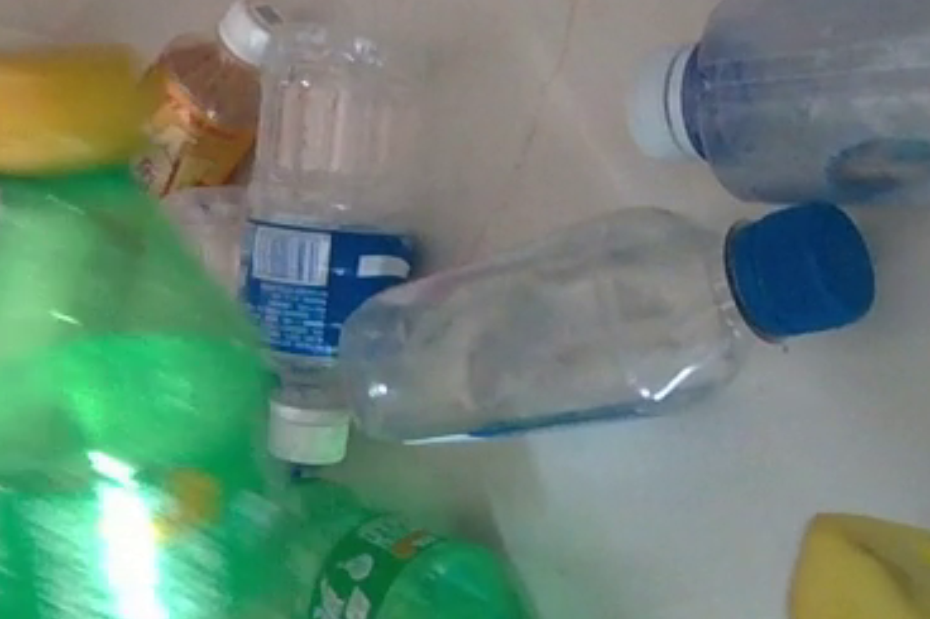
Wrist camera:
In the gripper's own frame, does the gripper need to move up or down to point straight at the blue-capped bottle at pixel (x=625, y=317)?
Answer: down
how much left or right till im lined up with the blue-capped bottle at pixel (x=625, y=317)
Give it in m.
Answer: 0.074m to the right
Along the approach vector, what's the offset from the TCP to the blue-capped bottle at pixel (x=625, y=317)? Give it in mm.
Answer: 146mm
